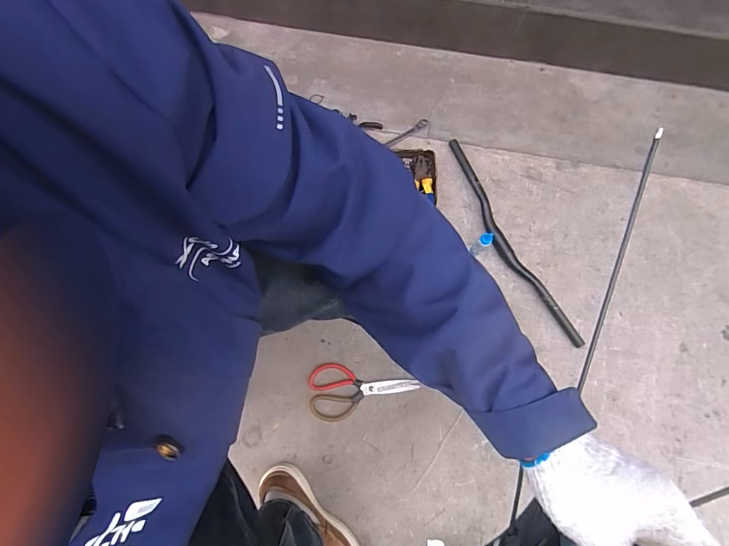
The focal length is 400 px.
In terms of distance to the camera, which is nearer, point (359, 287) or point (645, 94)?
point (359, 287)

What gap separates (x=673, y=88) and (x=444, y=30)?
0.586 meters

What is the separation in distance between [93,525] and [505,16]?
1.122 meters

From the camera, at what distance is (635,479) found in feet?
0.935

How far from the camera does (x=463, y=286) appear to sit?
12.49 inches

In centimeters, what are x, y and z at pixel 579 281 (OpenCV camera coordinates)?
(49.2, 1.9, 92.0)

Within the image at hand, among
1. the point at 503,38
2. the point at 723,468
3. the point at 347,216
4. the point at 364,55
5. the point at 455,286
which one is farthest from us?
the point at 364,55

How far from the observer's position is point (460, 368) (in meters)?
0.315

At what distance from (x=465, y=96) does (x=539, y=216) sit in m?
0.366

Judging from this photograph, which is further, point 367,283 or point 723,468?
point 723,468

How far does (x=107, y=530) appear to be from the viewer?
234mm

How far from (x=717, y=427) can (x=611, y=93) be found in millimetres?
810

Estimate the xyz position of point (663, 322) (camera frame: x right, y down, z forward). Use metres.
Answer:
(0.667, 0.111, 0.898)

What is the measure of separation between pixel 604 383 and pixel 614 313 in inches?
6.20

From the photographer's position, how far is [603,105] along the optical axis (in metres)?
1.014

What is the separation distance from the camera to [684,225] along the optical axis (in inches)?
36.86

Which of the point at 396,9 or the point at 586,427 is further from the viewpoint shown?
the point at 396,9

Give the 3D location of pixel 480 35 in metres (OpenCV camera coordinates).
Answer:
(0.287, -0.589, 0.997)

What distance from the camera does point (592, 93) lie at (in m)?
1.019

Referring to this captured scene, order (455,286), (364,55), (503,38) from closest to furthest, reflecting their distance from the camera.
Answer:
(455,286) < (503,38) < (364,55)

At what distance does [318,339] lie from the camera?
0.903 metres

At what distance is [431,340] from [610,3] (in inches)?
39.40

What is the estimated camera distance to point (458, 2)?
928 millimetres
